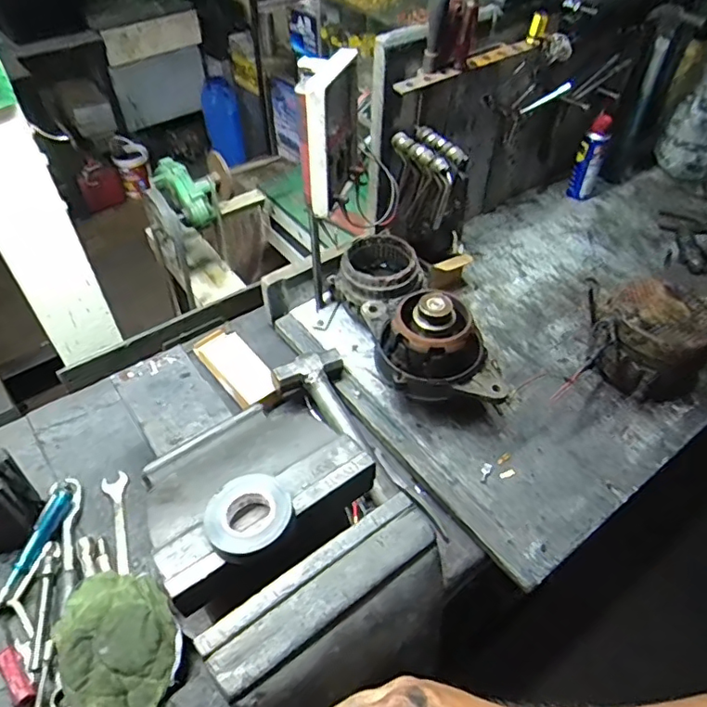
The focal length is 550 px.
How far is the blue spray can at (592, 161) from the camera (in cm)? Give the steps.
Edge pixels: (603, 111), (576, 200)
True size ≈ 19.3 cm
Size in the image = √((603 − 576)² + (200 − 111)²) = 93 px
Depth = focal length × true size ÷ size in the image = 550 × 19.3 ÷ 93 = 114.1 cm
